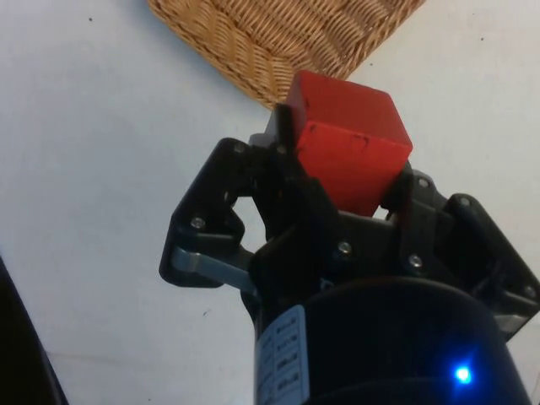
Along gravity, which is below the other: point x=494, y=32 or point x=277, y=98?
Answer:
point x=494, y=32
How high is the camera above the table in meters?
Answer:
approx. 0.511m
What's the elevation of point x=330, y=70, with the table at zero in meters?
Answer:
approx. 0.051m
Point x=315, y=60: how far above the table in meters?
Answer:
approx. 0.028m
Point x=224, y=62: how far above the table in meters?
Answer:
approx. 0.064m
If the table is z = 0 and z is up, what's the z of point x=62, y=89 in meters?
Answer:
approx. 0.000m
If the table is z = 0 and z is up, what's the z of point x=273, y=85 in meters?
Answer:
approx. 0.046m
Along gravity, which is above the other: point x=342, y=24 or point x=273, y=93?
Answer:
point x=273, y=93
